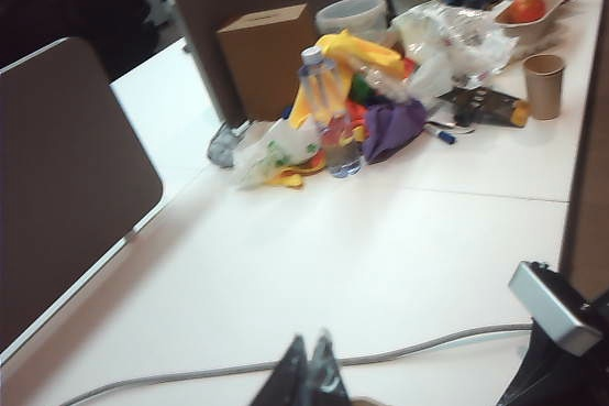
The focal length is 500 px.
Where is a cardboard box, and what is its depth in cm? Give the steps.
Position in the image: (265, 58)
Endpoints: (260, 11), (286, 103)
Size in pixels = sqrt((286 - 260)^2 + (103 - 11)^2) = 96 px
Actual size: about 19.0 cm
Depth = focal length * actual size / size in pixels = 500 * 19.0 / 96 = 99.0 cm
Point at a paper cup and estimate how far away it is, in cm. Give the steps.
Position in the image: (544, 84)
Endpoints: (544, 54), (544, 120)
Size in pixels = 120 - 54 = 66 px
Actual size: about 12.0 cm
Depth = focal length * actual size / size in pixels = 500 * 12.0 / 66 = 90.9 cm
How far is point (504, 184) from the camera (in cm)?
79.8
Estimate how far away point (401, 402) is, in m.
0.54
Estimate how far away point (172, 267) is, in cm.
80.9
